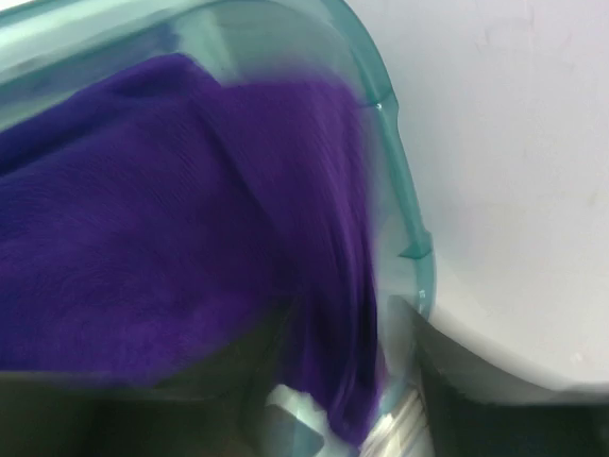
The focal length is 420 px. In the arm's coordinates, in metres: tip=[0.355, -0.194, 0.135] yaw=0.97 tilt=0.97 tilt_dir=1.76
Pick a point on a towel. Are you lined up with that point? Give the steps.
Towel: pixel (175, 203)
Spot straight below the gripper: (221, 260)
Error right in the picture ≈ -0.015 m
Error up in the picture ≈ 0.029 m
Picture right, in the arm's axes = (cos(yaw), sin(yaw)) = (cos(0.97), sin(0.97)) = (0.565, 0.825)
Picture up, in the arm's axes = (-sin(yaw), cos(yaw)) = (-0.825, 0.565)
Move = error right · picture right + error up · picture up = -0.015 · (0.565, 0.825) + 0.029 · (-0.825, 0.565) = (-0.032, 0.004) m
New position = tip + move = (0.355, -0.194) + (-0.032, 0.004) = (0.323, -0.190) m
Length of the move = √((-0.032)² + 0.004²) = 0.032 m
Lined up (within 0.02 m)? 0.032 ≥ 0.02, so no
